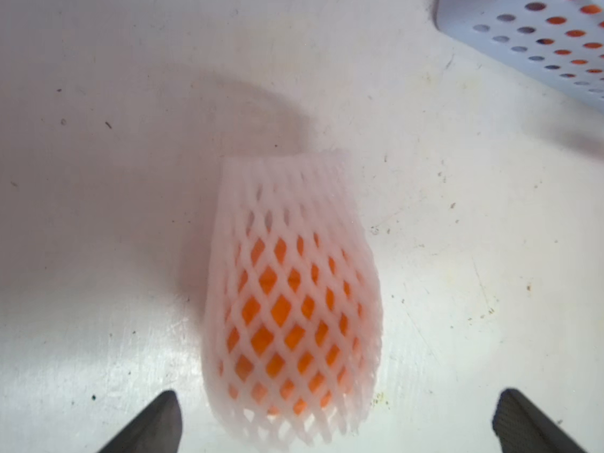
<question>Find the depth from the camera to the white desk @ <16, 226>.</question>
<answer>132 mm</answer>
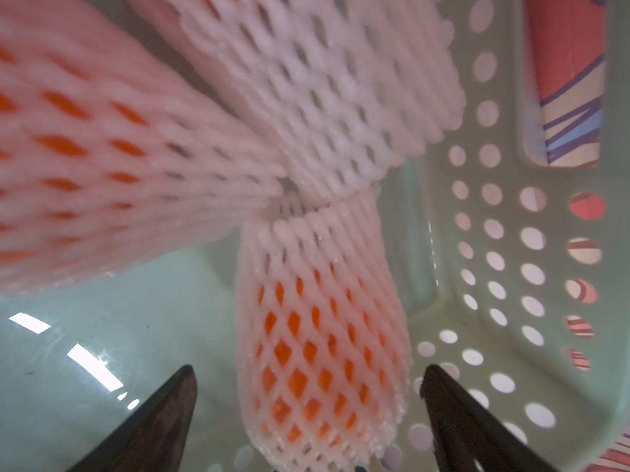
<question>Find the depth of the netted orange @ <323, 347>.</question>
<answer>76 mm</answer>
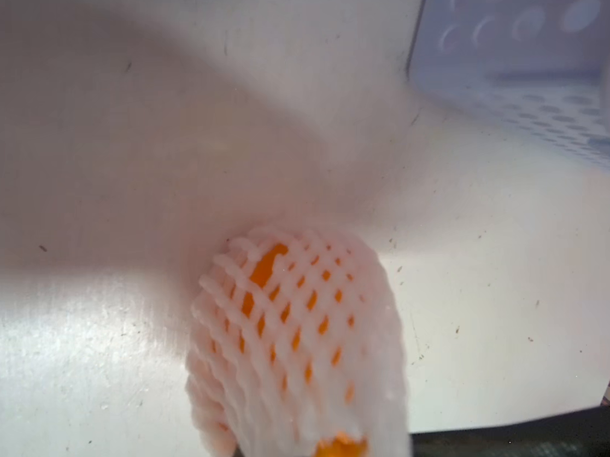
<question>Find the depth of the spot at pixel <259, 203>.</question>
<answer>147 mm</answer>
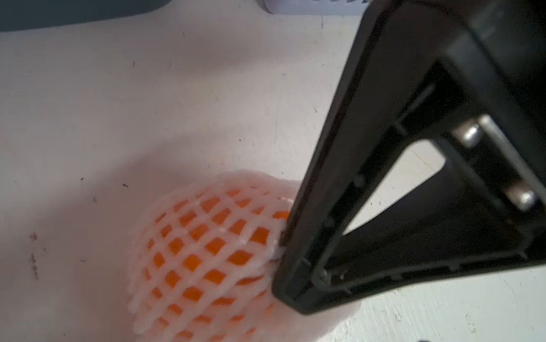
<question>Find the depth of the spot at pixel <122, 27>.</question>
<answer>186 mm</answer>
